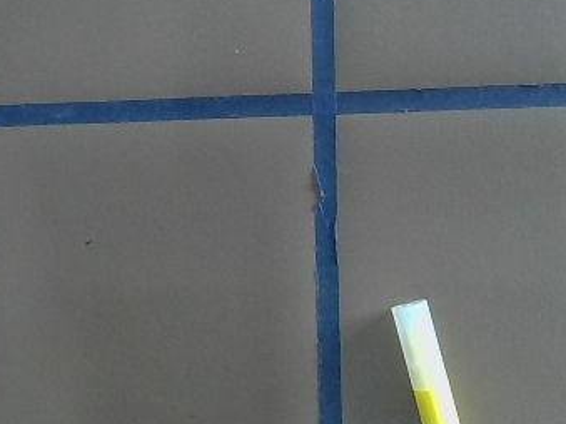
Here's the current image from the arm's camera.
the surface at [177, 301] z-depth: 35.1 cm.
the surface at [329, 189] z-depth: 34.4 cm.
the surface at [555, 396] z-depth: 33.6 cm.
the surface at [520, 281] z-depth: 33.7 cm.
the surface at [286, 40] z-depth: 34.6 cm.
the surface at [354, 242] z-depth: 34.3 cm.
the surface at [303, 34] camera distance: 34.5 cm.
